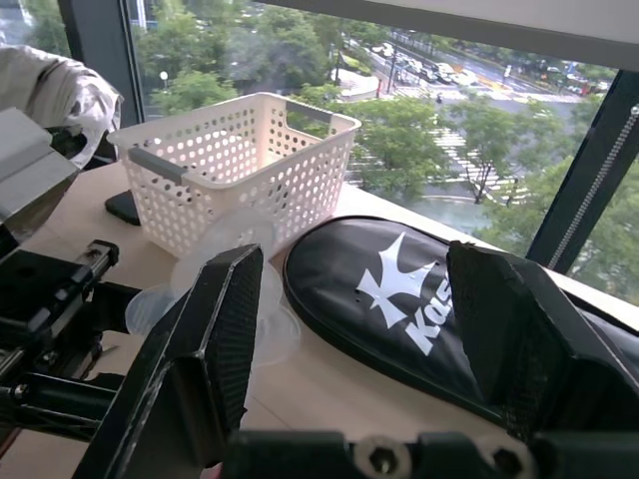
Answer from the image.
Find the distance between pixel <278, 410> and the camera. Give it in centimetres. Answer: 29.9 cm
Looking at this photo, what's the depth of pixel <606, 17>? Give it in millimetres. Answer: 414 mm
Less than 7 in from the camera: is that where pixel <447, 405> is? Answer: nope
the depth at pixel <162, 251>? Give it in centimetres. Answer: 43.7 cm
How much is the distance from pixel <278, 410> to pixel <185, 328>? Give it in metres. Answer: 0.261 m
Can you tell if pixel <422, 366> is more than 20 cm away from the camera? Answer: yep
